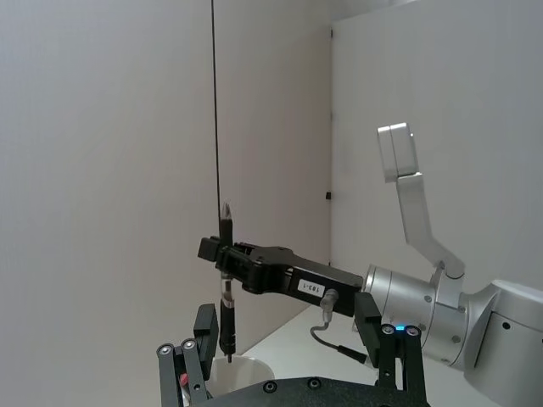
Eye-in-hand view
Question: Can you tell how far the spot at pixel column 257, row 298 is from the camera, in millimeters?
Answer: roughly 607 millimeters

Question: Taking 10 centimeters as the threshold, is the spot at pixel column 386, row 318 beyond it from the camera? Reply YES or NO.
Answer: YES

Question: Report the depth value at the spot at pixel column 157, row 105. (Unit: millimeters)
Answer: roughly 416 millimeters

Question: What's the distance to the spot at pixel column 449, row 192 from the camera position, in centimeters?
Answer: roughly 70.9 centimeters

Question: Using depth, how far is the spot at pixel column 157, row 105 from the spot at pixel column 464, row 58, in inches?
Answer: roughly 24.2 inches

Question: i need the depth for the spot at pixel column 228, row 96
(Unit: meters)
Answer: roughly 0.525 meters

